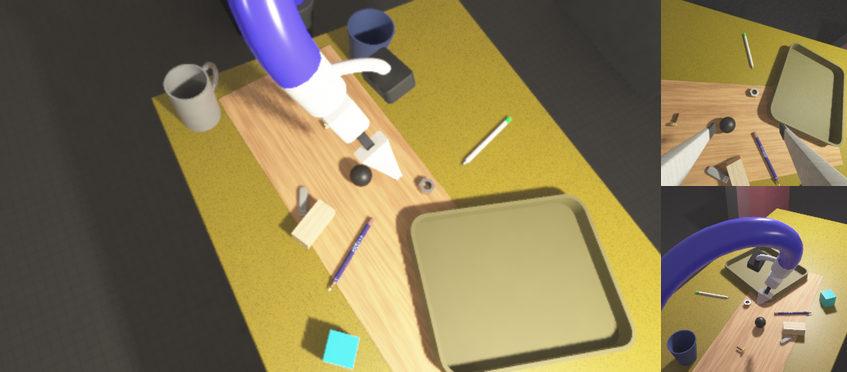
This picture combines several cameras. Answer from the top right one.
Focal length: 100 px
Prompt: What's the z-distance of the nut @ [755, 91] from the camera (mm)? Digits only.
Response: 304

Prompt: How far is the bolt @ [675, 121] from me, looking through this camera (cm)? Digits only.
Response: 22.4

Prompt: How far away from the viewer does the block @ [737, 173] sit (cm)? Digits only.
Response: 21.2

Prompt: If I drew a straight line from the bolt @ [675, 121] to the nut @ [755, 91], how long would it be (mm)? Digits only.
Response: 218

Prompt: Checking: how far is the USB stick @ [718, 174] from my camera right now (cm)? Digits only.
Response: 21.8

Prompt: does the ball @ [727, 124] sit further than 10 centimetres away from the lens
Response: yep

